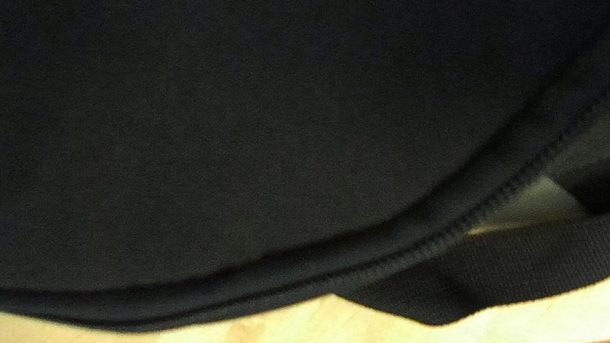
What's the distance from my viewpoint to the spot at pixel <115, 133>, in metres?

Approximately 0.185 m.

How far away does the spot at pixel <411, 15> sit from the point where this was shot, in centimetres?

Around 14.3 cm.

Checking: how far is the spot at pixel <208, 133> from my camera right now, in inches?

Roughly 6.8 in.

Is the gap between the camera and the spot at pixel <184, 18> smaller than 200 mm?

Yes

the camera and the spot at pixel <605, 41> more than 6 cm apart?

Yes

